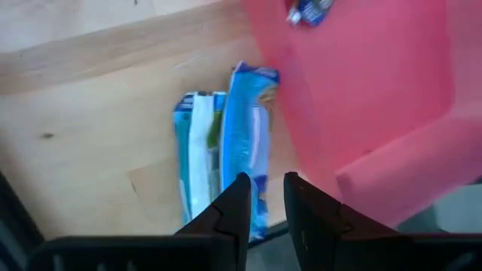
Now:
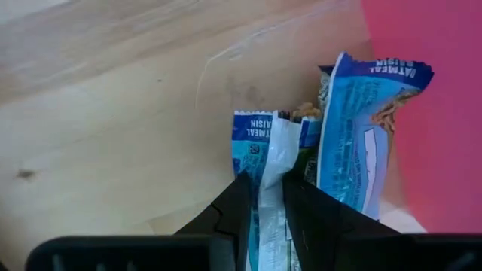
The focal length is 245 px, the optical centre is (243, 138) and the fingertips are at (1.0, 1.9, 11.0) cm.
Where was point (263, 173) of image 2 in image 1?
[190, 131]
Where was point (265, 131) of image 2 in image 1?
[192, 104]
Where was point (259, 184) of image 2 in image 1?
[188, 138]
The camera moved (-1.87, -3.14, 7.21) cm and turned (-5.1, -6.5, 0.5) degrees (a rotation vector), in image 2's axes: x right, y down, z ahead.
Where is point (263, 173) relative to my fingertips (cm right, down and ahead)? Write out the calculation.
Same point in image 1: (190, 131)
Lens distortion: small
With the camera's turn undone = (190, 131) rotated by (5.1, 6.5, -0.5) degrees = (218, 110)
Parallax in y = 110 − 173 = -63 px
Pixels from centre = 110 − 138 = -28 px
Depth = (focal length × move down − pixels from centre × move ahead) / parallax = (245 × (-3.14) − (-28) × 7.21) / (-63) = (-769.3 − (-201.88)) / (-63) = -567.42 / (-63) = 9.0 cm
Right of the camera = (x − centre x) × depth / focal length = (263 − 243) × 9.0 / 245 = 0.7 cm
Down from the camera = (y − centre y) × depth / focal length = (173 − 138) × 9.0 / 245 = 1.3 cm
From the fingertips = (right, down, depth) − fingertips = (0.7, 1.3, 9.0) − (1.0, 1.9, 11.0) = (-0.3, -0.6, -2.0) cm
Is that point where the fingertips would close? maybe
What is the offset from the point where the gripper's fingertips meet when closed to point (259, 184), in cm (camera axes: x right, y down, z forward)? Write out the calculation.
Same point in image 1: (188, 138)
Lens distortion: small
With the camera's turn undone = (188, 138) rotated by (5.1, 6.5, -0.5) degrees = (216, 117)
Parallax in y = 117 − 184 = -67 px
Pixels from centre = 117 − 138 = -21 px
Depth = (focal length × move down − pixels from centre × move ahead) / parallax = (245 × (-3.14) − (-21) × 7.21) / (-67) = (-769.3 − (-151.41)) / (-67) = -617.89 / (-67) = 9.2 cm
Right of the camera = (x − centre x) × depth / focal length = (259 − 243) × 9.2 / 245 = 0.6 cm
Down from the camera = (y − centre y) × depth / focal length = (184 − 138) × 9.2 / 245 = 1.7 cm
From the fingertips = (right, down, depth) − fingertips = (0.6, 1.7, 9.2) − (1.0, 1.9, 11.0) = (-0.4, -0.2, -1.8) cm
Is that point where the fingertips would close? yes
